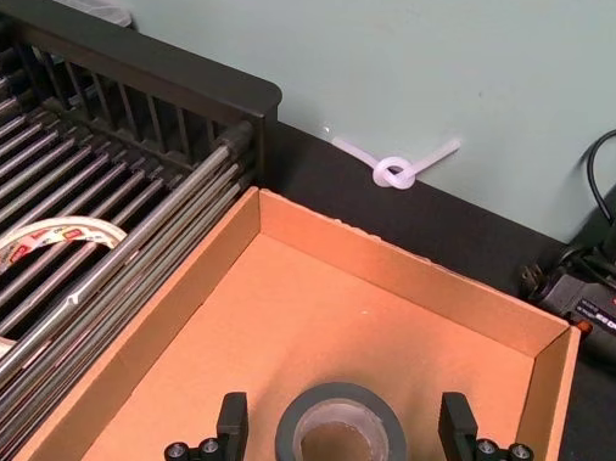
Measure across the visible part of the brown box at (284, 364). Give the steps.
Real size ≈ 23.1 cm
Endpoints: (87, 374), (574, 350)
Size in pixels = √((574 − 87)² + (374 − 350)²) = 488 px
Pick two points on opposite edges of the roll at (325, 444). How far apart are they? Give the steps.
Real size ≈ 5.8 cm
Endpoints: (275, 446), (404, 441)
Size in pixels = √((404 − 275)² + (446 − 441)²) = 129 px
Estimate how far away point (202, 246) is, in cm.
25.9
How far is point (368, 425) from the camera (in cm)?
22.9
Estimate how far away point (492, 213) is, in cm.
34.4
